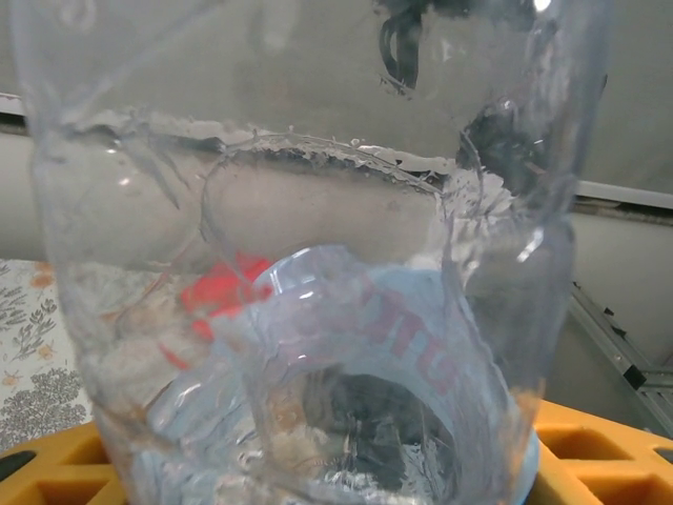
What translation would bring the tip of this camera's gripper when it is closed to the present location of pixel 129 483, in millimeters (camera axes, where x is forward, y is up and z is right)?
(-38, 4, -29)

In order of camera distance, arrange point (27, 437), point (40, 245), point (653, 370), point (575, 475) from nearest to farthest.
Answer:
point (575, 475) → point (27, 437) → point (653, 370) → point (40, 245)

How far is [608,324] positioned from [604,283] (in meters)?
0.161

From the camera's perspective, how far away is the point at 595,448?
0.068 metres

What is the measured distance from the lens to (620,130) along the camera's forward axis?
0.698 metres

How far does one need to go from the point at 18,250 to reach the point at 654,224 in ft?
3.945

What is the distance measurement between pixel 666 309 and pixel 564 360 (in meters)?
0.442

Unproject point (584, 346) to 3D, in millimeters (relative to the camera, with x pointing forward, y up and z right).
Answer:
(719, -165, 442)

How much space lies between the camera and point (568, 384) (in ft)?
2.084

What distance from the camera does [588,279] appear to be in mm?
885

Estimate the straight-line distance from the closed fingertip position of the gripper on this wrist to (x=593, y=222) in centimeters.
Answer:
89.1

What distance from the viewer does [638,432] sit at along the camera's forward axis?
68mm

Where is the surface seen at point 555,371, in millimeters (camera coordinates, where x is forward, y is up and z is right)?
(655, -190, 357)

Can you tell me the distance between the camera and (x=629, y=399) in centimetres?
62.8

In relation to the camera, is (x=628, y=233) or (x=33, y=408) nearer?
(x=33, y=408)

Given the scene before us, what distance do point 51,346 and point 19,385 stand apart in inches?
2.29

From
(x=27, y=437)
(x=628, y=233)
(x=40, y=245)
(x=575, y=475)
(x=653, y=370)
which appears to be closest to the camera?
(x=575, y=475)

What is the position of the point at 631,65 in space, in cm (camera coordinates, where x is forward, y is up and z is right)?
(63.7, 29.0, 46.5)

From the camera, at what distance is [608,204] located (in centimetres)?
79.2

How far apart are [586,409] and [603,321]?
0.783 ft

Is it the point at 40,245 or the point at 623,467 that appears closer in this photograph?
the point at 623,467

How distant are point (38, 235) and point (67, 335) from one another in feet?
1.000

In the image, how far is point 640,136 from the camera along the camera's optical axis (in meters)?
0.703

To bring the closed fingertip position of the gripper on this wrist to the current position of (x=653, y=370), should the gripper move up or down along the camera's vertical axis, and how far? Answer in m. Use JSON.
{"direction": "down", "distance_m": 0.150}

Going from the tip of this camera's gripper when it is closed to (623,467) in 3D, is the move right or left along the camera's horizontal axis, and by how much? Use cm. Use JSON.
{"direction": "right", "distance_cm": 3.9}

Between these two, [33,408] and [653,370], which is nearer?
[33,408]

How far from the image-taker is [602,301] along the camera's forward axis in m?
0.910
